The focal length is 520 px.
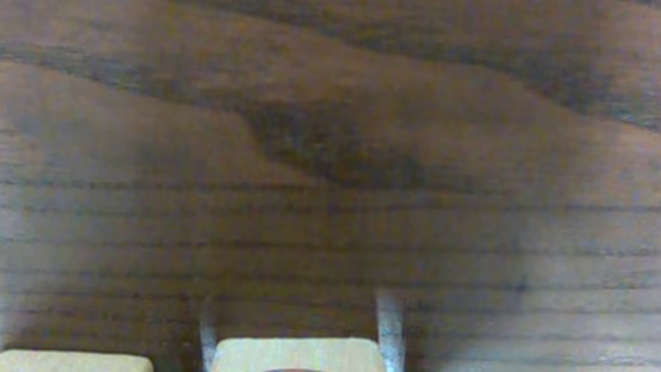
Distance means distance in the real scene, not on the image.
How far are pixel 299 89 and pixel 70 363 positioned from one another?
2.49 inches

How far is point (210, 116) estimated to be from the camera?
0.270ft

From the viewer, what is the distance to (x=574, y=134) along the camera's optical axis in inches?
3.42

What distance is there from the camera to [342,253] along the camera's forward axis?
8.9cm

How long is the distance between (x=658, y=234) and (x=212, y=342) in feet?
0.27

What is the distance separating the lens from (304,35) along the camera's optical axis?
0.08 m

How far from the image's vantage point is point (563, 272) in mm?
93

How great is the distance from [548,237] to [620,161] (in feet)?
0.06

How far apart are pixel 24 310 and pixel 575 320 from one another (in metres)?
0.10

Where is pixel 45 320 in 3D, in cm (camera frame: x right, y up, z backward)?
(-5.2, -2.4, -8.9)

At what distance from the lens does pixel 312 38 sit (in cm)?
8.1

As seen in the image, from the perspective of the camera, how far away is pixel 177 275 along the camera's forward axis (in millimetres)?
89

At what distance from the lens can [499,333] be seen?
9.5 cm

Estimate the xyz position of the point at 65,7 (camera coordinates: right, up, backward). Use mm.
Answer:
(-40, 27, -77)

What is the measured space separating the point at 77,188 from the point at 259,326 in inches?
1.56

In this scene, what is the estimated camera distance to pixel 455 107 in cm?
8.4

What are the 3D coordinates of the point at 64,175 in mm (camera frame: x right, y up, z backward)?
(-44, 2, -83)
